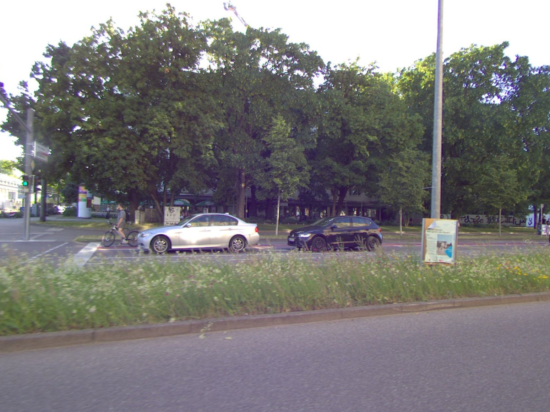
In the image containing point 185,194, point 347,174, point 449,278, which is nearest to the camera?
point 449,278

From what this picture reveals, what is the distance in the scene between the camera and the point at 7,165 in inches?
1898

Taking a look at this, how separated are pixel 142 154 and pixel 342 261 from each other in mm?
19500

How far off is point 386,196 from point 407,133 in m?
5.82

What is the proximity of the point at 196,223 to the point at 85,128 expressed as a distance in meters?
13.6

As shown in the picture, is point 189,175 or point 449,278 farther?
point 189,175

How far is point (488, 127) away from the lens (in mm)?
32933

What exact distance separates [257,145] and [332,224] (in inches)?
471

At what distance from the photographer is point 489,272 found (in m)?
6.60

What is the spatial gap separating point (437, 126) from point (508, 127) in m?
31.0

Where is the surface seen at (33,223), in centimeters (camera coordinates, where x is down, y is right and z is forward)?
(124, -1725, 2449)

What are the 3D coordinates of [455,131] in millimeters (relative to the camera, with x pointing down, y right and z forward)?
(-6459, 16228, 32048)

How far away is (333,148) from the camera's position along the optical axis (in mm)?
28823

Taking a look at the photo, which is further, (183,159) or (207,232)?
(183,159)

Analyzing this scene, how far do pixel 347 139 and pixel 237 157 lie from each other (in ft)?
33.1

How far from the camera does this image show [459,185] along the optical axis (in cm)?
3426

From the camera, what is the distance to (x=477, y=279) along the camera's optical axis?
6295 millimetres

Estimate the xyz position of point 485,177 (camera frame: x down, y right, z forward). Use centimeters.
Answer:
(-237, 1838, 3103)

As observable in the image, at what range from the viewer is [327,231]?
14.1 meters

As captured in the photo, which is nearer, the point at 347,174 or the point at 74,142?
the point at 74,142

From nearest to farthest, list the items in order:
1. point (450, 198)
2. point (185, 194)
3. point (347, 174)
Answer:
point (347, 174), point (450, 198), point (185, 194)

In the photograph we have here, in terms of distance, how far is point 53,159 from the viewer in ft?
72.6

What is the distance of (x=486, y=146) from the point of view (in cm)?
3387
